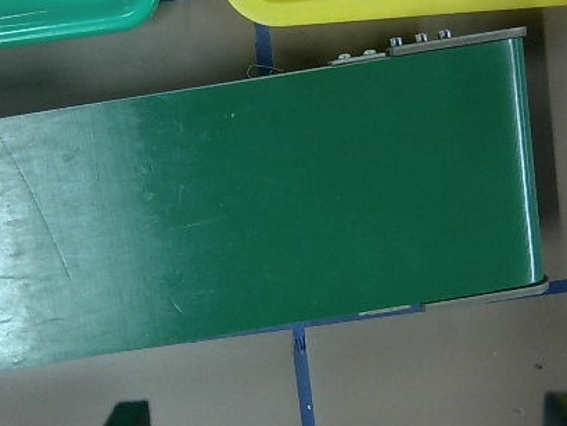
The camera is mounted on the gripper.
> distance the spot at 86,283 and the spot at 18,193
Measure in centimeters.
Looks like 6.5 cm.
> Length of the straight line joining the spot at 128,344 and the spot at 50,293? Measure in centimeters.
I'd say 5.5 cm.
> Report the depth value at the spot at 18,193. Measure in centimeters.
Roughly 37.4 cm.
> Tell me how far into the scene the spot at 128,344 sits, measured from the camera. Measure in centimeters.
Looks like 39.5 cm.
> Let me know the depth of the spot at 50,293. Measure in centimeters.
38.7 cm from the camera.
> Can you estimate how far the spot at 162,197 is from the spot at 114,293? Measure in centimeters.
6.5 cm
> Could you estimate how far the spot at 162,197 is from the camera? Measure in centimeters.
Depth: 37.5 cm.
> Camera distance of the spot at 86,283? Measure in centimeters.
Its depth is about 38.6 cm.
